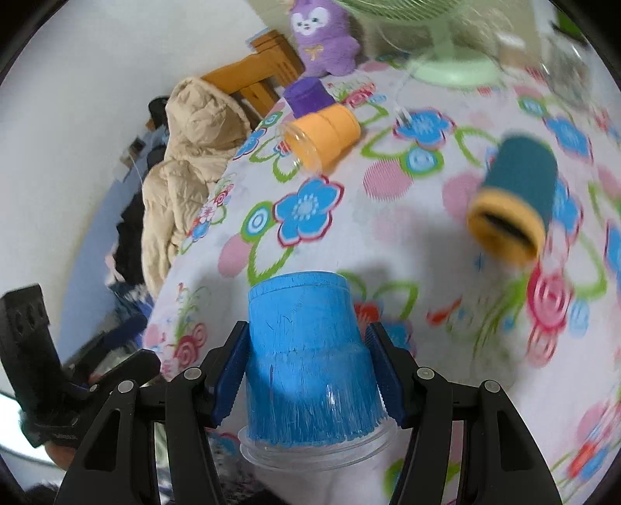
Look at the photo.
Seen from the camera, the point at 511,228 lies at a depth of 14.3 cm.
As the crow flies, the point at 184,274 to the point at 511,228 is 40.4 cm.
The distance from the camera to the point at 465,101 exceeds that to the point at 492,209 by 9.3 cm.
